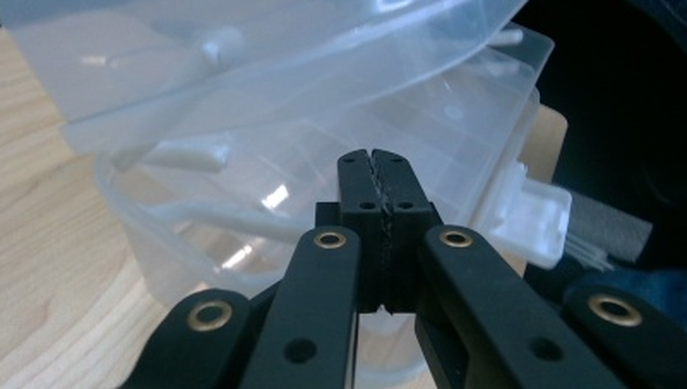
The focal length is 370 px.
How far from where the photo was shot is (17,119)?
0.326m

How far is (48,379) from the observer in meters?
0.201

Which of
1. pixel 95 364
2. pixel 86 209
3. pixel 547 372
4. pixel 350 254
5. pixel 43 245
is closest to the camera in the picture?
pixel 547 372

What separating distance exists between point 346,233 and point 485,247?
29 millimetres

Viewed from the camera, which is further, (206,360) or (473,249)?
(473,249)

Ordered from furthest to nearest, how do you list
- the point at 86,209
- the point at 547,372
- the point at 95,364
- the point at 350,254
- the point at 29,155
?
the point at 29,155 → the point at 86,209 → the point at 95,364 → the point at 350,254 → the point at 547,372

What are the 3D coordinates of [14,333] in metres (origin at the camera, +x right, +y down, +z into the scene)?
(-0.189, 0.080, 0.213)

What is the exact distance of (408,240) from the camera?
0.087m

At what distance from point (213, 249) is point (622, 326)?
263mm

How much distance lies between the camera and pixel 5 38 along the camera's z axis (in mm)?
402

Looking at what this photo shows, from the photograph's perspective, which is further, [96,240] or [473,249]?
[96,240]

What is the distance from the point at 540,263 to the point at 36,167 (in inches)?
14.77

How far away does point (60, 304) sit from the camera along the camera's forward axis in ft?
0.750

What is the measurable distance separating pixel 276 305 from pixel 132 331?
0.213 m

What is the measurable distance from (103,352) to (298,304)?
216mm

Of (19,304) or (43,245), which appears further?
(43,245)

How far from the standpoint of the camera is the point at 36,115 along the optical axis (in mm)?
334

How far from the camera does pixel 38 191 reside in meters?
0.281

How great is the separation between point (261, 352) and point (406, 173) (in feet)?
0.222

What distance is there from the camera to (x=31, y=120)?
1.076ft

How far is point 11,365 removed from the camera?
20.2 cm

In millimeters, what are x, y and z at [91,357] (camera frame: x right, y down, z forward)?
(-145, 94, 212)

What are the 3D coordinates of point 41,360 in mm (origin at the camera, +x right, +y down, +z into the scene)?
(-168, 93, 207)
